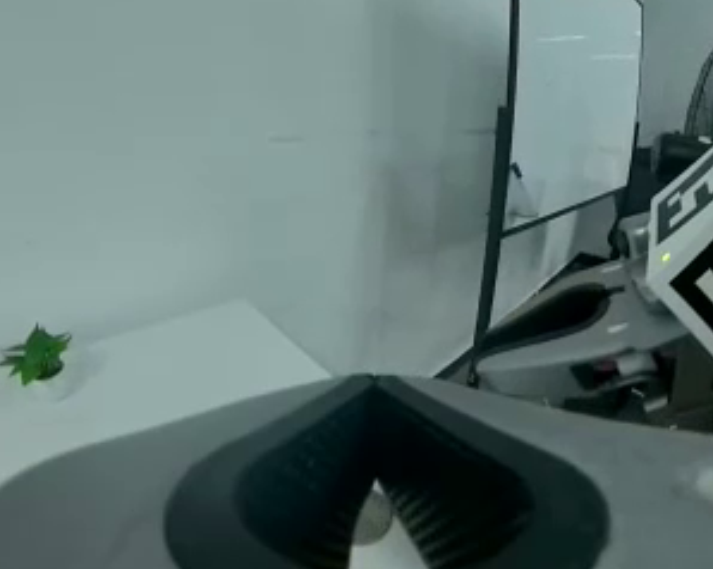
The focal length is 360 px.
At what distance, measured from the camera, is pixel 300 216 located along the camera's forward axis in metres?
0.80

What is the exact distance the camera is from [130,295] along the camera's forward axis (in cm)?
61.5

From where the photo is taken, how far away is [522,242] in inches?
67.01

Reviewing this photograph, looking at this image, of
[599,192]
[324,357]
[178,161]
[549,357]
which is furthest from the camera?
[599,192]

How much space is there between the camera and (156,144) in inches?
21.35

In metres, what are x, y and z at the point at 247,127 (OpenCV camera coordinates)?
(-0.215, -0.296, 0.635)

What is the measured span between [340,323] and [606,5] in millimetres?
1374

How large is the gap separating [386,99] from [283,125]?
30.5cm

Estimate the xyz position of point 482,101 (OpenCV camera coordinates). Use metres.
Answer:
(0.436, -0.612, 1.080)

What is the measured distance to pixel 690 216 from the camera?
5.11 inches

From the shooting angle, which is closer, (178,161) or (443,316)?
(178,161)

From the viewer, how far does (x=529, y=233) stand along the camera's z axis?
5.684 ft

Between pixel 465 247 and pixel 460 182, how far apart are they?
10.31 inches

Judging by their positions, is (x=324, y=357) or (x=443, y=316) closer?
(x=324, y=357)

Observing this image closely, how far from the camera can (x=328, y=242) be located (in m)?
0.88

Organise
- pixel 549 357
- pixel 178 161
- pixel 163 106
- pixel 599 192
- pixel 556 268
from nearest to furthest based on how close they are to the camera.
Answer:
pixel 549 357 < pixel 163 106 < pixel 178 161 < pixel 599 192 < pixel 556 268

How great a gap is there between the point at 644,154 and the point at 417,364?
1796 mm

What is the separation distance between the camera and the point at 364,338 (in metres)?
1.10

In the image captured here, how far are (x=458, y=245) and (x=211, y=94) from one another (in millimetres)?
965

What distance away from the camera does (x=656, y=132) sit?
5.987ft

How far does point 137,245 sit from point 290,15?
53.8 centimetres

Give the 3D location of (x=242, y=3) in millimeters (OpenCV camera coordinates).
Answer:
(-220, -508, 520)

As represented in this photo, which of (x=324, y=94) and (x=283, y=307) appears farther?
(x=283, y=307)
